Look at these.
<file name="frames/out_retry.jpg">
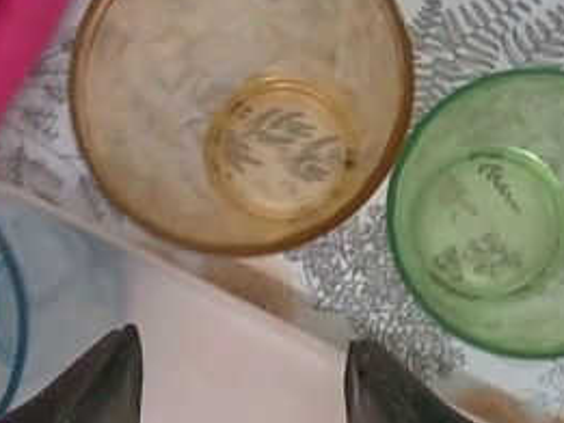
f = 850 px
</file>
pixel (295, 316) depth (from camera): 13.2in
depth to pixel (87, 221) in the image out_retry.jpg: 13.5in
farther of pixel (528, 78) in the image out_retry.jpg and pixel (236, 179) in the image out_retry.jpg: pixel (236, 179) in the image out_retry.jpg
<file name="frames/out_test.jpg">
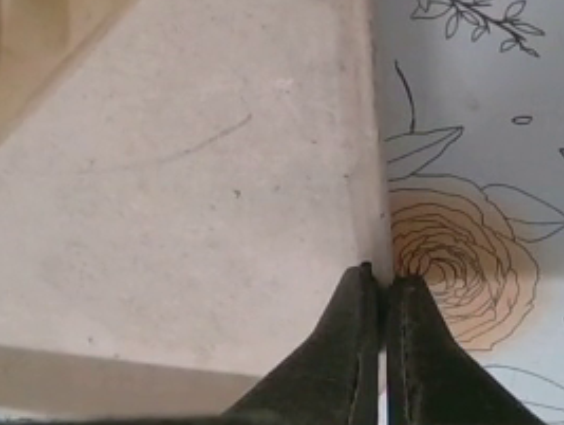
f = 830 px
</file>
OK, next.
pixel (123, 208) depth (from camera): 6.4in
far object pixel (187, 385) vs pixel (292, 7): pixel (187, 385)
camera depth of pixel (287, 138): 5.6in
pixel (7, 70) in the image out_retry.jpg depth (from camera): 12.9in
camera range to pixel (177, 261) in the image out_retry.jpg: 13.4in
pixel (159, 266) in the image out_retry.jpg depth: 13.3in
